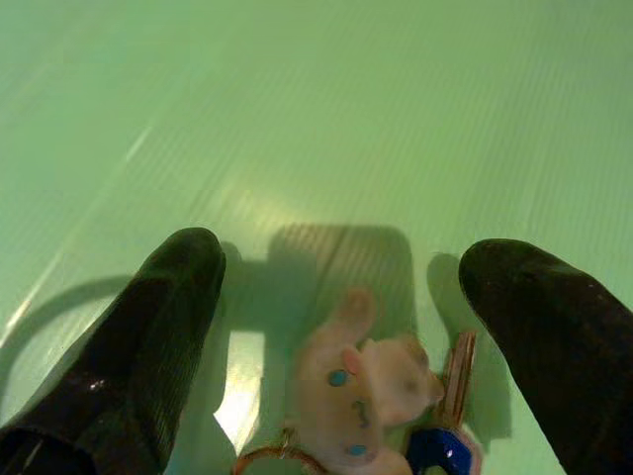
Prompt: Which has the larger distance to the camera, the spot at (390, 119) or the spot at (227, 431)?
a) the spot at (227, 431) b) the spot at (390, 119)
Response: b

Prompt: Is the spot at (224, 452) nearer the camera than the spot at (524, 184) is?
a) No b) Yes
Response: b

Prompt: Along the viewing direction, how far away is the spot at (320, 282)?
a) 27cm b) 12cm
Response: b

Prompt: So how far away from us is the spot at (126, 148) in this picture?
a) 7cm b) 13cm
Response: b

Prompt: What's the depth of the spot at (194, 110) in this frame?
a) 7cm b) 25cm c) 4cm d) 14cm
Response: d

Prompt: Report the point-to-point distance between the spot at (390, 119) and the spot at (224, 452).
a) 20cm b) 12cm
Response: b

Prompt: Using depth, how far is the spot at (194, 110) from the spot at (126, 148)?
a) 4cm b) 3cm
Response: b

